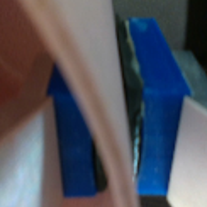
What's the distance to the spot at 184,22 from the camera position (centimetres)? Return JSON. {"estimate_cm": 55.6}
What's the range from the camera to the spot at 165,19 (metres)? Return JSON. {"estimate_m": 0.544}
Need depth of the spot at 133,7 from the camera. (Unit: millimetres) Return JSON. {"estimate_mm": 523}
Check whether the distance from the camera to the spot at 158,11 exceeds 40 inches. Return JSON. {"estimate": false}
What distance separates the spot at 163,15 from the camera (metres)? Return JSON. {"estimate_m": 0.541}
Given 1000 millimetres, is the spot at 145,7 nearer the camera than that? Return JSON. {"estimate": true}
